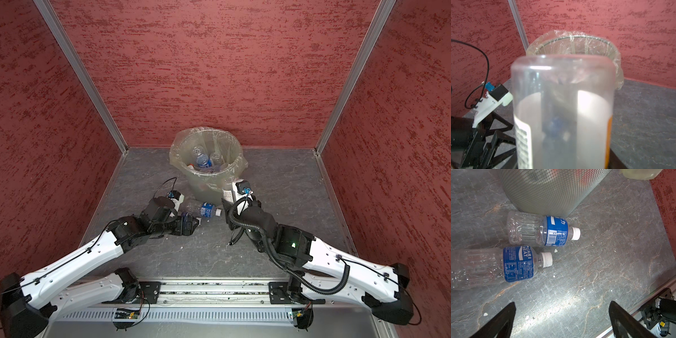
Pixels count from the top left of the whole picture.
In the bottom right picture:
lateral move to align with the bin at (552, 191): Left 1.4 cm.
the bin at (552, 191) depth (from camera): 15.6 cm.
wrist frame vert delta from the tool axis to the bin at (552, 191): Up 10.3 cm.
